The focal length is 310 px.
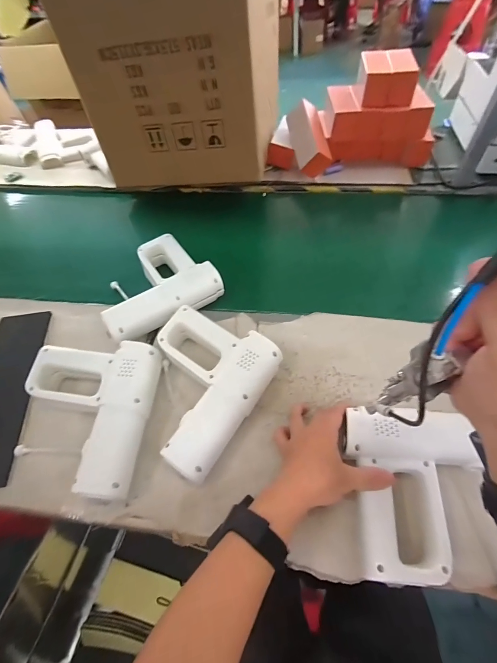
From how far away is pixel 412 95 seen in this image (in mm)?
739

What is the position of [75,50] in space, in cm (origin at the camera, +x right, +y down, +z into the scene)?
(-32.7, -53.0, 59.2)

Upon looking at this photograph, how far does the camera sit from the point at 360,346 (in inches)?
19.70

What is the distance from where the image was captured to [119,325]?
0.504m

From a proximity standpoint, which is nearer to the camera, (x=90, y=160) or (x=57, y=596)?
(x=57, y=596)

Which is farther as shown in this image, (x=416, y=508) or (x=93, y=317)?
(x=93, y=317)

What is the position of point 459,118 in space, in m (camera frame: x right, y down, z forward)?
(0.589, -0.593, 0.873)

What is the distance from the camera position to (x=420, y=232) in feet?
2.839

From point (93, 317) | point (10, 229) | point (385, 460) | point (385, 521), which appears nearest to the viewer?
point (385, 521)

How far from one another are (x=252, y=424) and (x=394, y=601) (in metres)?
0.307

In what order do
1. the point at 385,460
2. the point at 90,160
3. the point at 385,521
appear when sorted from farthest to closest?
the point at 90,160 > the point at 385,460 > the point at 385,521

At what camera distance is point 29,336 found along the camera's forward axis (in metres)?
0.613

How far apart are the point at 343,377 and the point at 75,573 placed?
2.933ft

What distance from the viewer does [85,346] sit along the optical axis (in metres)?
0.596

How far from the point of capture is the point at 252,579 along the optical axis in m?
0.288

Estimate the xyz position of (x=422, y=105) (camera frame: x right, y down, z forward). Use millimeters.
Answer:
(405, -526, 729)

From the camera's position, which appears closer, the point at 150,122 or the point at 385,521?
the point at 385,521

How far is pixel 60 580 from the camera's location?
77.5 cm

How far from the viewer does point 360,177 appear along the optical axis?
807mm

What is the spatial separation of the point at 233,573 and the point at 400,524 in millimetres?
222

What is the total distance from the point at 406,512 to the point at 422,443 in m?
0.088

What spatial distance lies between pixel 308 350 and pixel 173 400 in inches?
8.97

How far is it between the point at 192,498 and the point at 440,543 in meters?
0.284
